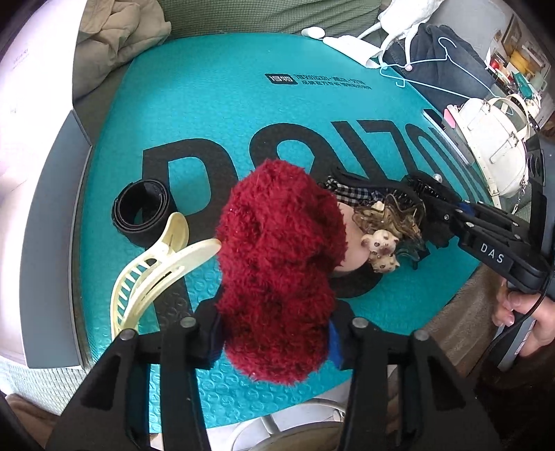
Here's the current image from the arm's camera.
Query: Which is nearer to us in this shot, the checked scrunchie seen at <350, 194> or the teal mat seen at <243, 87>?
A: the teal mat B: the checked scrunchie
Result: B
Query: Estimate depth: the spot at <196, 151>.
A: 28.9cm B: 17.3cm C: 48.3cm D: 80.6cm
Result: B
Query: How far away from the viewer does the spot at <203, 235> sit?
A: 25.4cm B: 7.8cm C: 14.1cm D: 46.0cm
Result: C
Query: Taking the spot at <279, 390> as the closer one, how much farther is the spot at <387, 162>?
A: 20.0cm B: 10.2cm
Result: B
